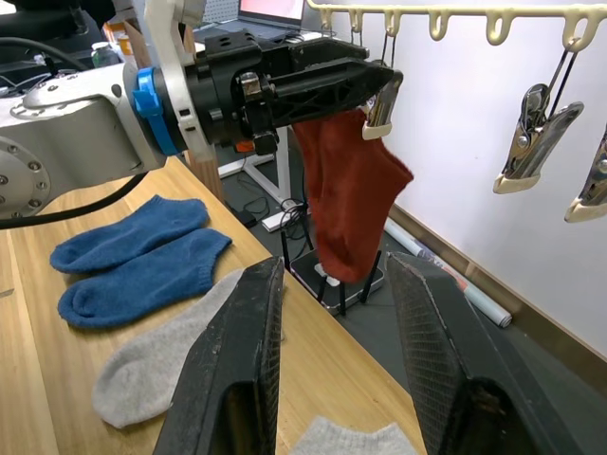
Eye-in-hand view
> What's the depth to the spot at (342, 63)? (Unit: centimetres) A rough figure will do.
20 centimetres.
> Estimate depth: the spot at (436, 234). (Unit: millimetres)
1220 millimetres.
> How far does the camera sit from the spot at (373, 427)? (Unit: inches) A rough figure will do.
11 inches.
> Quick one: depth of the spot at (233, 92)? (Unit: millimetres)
199 millimetres.
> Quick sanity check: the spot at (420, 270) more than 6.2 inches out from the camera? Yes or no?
No.
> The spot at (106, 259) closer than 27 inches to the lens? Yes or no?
Yes.
